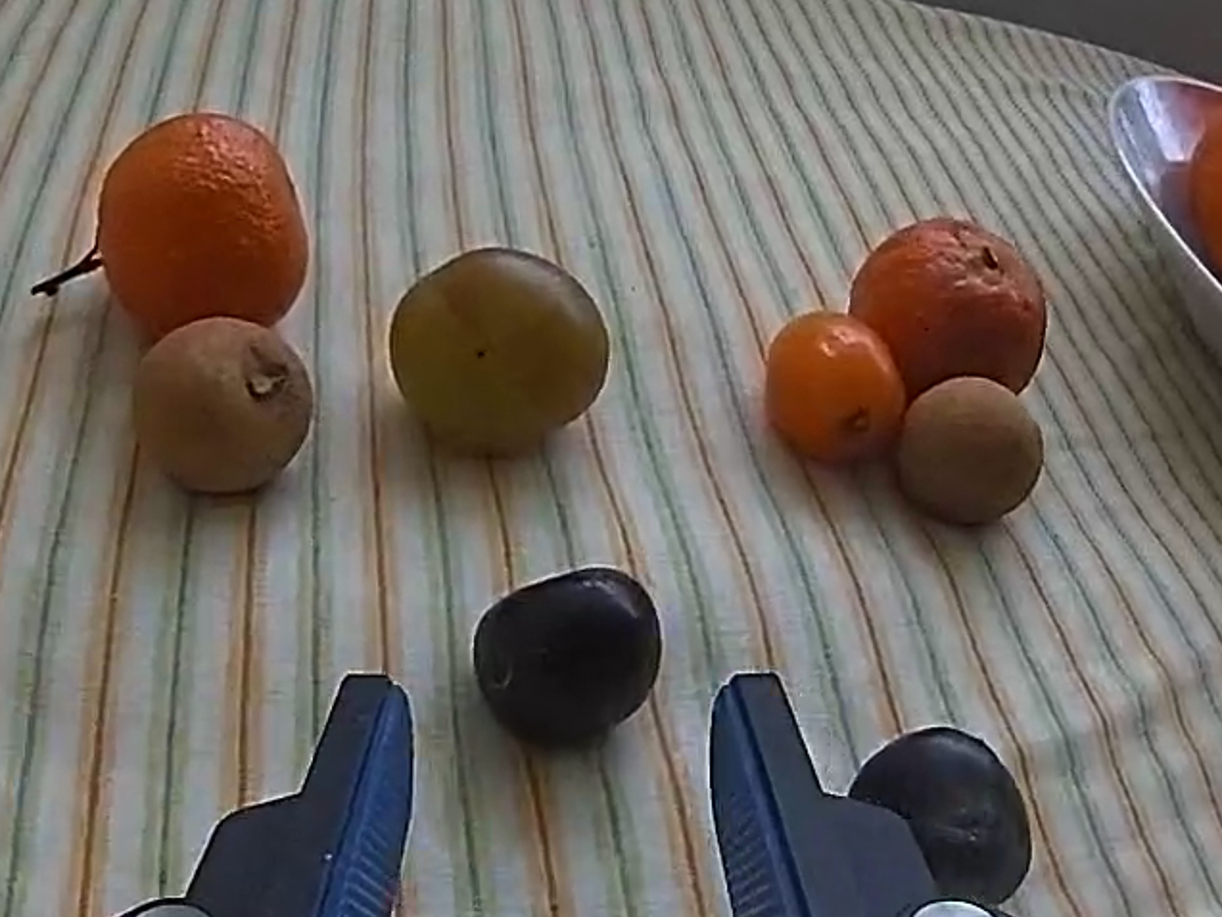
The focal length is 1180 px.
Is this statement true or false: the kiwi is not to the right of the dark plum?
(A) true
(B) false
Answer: (B) false
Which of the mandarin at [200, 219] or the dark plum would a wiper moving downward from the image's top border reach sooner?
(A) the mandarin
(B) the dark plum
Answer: (A) the mandarin
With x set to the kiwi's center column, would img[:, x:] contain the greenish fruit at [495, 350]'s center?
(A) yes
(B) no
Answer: (B) no
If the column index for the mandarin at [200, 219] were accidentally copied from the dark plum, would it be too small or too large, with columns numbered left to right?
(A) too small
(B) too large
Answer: (B) too large
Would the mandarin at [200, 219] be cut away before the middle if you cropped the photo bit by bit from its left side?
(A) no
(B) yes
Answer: (B) yes
